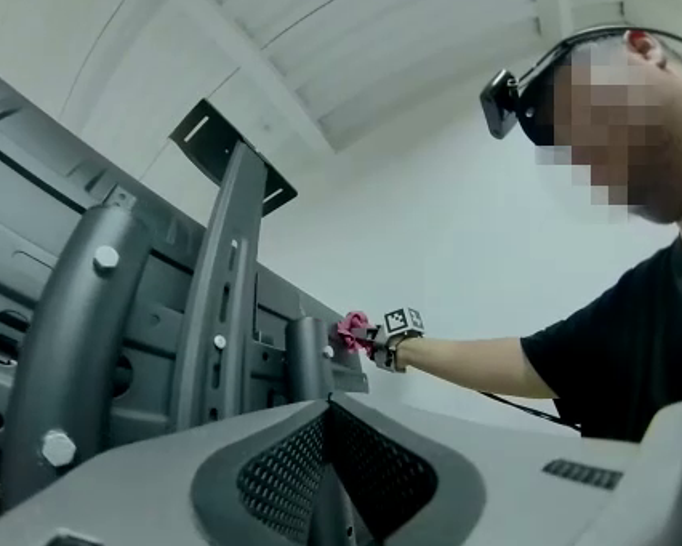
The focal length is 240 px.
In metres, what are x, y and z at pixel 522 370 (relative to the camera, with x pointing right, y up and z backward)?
(0.303, -0.158, -0.332)

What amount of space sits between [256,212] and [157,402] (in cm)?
26.9

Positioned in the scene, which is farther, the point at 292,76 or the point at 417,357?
the point at 292,76

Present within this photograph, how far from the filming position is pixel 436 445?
62mm

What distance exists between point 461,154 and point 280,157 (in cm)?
112.5

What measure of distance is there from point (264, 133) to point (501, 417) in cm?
176.8

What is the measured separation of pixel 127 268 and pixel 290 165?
1.66m

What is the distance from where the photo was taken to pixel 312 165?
143.3cm

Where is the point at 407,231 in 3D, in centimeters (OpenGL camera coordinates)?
(26.0, 16.3, -92.4)

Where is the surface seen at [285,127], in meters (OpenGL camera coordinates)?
(-0.334, 0.912, -1.355)

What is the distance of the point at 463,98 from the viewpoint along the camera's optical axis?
1056mm

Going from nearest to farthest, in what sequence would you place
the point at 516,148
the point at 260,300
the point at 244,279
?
the point at 244,279, the point at 260,300, the point at 516,148

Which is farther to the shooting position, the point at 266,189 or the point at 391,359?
the point at 391,359

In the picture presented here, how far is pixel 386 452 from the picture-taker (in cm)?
7.0

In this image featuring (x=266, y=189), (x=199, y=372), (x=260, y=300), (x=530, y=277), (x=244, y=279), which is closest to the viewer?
(x=199, y=372)

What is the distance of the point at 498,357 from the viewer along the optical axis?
365mm

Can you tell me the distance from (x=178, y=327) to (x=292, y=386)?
0.13 meters

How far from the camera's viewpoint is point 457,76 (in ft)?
3.79

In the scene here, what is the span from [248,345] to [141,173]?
1878 mm

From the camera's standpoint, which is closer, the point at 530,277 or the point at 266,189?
the point at 266,189

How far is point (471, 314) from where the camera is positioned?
0.69 m

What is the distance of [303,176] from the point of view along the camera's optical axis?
4.718ft

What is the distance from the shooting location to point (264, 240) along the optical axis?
137.1 centimetres
